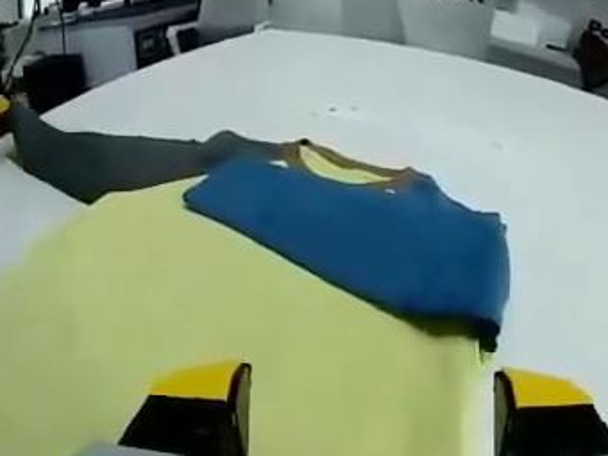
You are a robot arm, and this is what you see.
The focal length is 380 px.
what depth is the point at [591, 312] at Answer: 21.9 centimeters
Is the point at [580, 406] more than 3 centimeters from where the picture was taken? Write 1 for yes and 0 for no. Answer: 1
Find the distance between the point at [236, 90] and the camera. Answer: 58.1 centimeters
